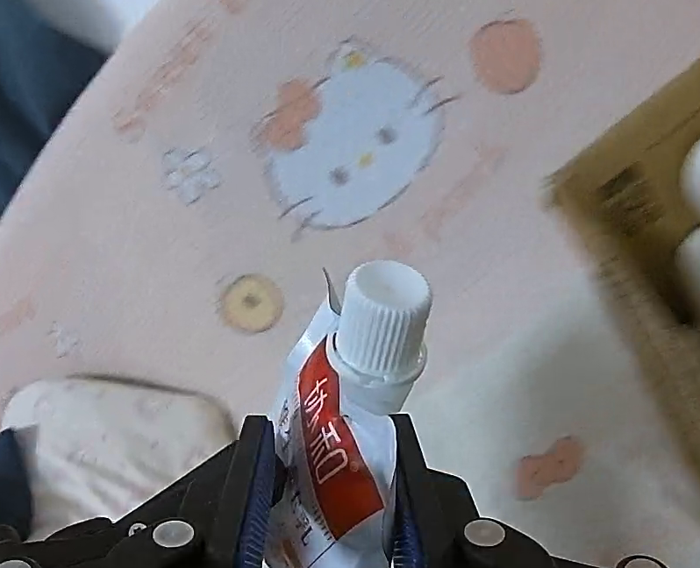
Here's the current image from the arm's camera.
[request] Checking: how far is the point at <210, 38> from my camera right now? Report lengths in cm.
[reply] 45 centimeters.
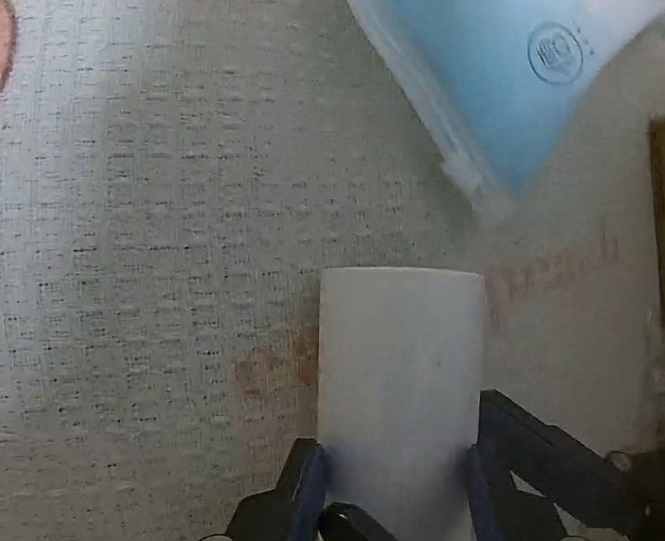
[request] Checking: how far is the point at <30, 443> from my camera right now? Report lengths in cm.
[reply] 10 centimeters.
